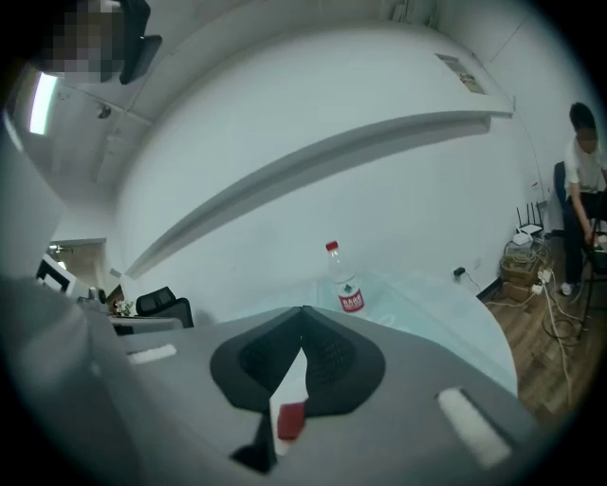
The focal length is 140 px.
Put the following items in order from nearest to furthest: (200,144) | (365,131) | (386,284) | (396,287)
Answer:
(396,287) < (386,284) < (365,131) < (200,144)

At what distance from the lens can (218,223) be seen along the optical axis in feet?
3.410

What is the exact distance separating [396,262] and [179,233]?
6.010 feet

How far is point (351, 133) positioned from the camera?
27.26 inches

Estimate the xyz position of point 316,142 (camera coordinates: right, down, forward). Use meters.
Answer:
(0.068, -0.544, 0.708)

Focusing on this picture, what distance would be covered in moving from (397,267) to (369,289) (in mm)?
461

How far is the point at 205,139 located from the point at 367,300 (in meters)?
1.452

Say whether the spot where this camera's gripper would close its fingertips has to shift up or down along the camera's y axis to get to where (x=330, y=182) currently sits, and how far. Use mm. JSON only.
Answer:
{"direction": "up", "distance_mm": 414}

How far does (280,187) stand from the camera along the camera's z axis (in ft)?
3.021

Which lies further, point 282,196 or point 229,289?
point 229,289

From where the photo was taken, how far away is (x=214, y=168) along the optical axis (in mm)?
843

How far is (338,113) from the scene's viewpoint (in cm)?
66.2

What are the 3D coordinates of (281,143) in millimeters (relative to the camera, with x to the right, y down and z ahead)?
(-134, -566, 742)

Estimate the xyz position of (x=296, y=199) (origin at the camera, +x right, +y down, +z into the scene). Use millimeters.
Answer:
(-50, -262, 902)

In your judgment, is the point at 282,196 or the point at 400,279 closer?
the point at 400,279

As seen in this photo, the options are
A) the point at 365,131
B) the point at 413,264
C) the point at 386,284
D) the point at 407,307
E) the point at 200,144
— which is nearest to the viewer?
the point at 407,307

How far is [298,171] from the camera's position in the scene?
891mm

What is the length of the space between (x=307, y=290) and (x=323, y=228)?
38.4 cm

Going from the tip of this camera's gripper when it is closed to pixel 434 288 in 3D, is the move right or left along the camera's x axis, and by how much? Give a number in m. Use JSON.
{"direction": "right", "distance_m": 0.371}

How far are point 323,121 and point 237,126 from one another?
1.949ft

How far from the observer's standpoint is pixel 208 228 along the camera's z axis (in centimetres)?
106.7

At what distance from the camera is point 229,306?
3.485 feet

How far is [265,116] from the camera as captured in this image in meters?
0.747

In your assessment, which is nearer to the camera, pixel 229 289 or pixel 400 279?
pixel 400 279

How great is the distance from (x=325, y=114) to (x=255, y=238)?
91.4 centimetres

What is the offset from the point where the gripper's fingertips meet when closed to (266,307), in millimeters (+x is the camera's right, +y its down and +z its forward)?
(-192, 295, 592)

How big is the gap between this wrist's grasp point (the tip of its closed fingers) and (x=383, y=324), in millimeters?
309
